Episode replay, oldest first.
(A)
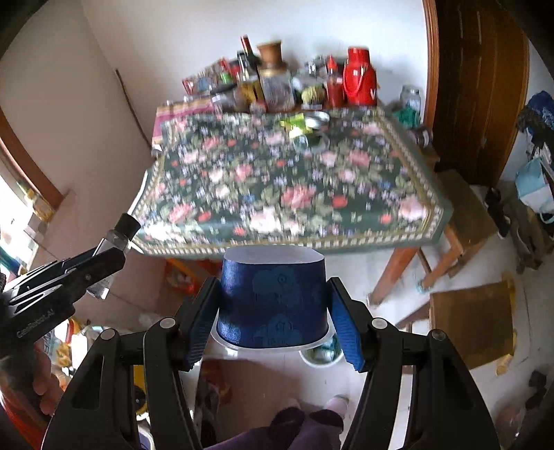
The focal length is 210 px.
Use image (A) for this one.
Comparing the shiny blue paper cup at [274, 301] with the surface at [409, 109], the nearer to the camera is the shiny blue paper cup at [274, 301].
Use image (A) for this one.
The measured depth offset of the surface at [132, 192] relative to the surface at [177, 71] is 223 mm.
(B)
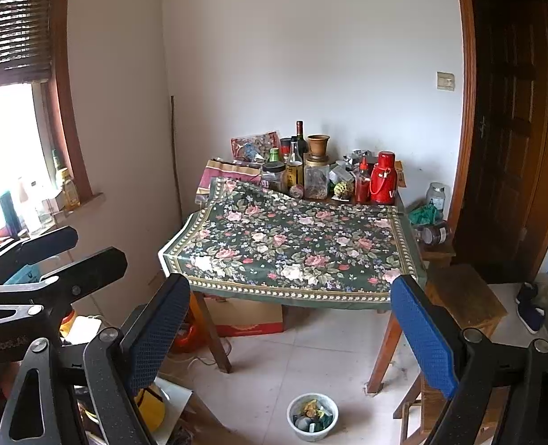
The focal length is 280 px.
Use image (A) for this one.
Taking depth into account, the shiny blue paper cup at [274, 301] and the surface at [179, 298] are 1148 mm apart.
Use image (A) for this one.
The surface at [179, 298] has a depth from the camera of 1061 mm.
